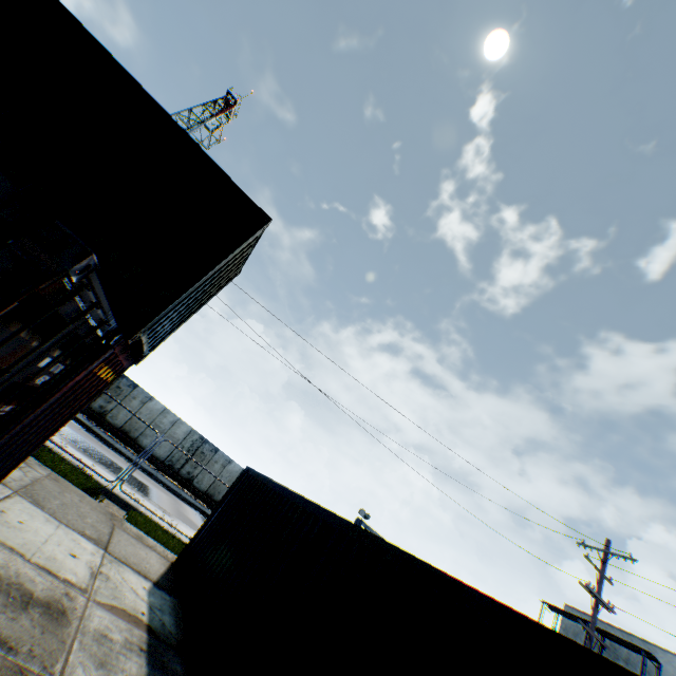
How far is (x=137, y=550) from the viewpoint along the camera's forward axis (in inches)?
321

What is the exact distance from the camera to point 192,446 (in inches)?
966

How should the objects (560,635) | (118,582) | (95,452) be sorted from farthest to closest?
(95,452)
(118,582)
(560,635)

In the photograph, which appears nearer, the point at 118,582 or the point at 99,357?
the point at 99,357

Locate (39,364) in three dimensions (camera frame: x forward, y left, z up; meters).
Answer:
(3.11, 2.75, -0.25)

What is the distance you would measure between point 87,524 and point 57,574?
8.90 ft

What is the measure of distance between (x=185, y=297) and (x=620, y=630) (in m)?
35.7

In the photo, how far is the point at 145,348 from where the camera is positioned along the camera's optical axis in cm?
598

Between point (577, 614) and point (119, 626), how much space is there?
34.4 metres

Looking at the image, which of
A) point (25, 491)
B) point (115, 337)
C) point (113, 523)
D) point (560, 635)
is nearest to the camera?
point (560, 635)

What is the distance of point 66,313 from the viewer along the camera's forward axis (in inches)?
106

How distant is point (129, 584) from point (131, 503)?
599 centimetres

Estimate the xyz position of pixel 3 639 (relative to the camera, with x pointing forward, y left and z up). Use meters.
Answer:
(3.52, 3.48, -3.14)

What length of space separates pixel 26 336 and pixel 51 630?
4042mm

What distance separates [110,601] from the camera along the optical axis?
5.48 metres

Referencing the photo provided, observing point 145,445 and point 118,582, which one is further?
point 145,445

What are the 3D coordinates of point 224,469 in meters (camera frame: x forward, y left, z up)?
(25.22, 8.47, -9.81)

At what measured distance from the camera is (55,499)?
750cm

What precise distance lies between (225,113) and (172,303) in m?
47.1

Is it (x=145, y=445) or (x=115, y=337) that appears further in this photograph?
(x=145, y=445)

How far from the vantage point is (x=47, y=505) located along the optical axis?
6.95m

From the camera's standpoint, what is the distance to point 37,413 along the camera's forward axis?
3980 mm

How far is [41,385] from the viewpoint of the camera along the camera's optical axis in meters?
3.57
